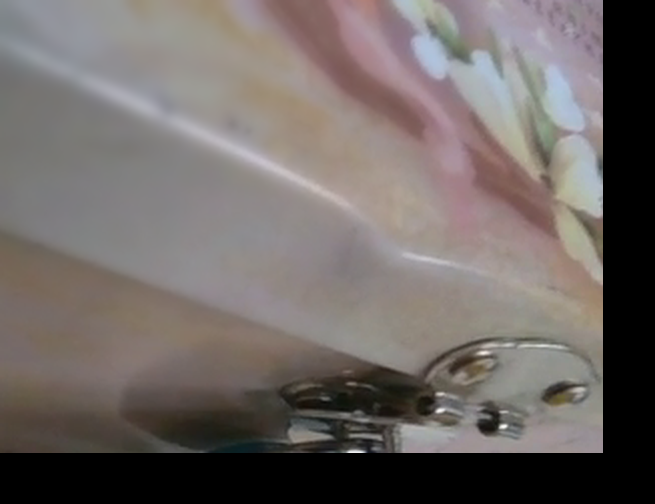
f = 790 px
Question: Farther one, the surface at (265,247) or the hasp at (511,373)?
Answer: hasp at (511,373)

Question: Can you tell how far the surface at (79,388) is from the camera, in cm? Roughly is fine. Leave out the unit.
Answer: 9

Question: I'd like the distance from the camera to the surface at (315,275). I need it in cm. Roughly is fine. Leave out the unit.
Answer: 6

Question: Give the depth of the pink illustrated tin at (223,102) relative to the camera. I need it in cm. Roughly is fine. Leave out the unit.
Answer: 5

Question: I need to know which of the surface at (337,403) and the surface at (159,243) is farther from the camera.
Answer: surface at (337,403)

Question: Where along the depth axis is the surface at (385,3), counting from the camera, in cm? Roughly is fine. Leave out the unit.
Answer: 8

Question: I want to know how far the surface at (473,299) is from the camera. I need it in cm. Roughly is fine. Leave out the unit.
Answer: 7

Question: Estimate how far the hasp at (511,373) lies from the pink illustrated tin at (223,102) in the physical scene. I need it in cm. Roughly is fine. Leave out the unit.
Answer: 4

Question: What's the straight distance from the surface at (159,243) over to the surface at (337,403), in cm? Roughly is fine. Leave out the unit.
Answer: 4

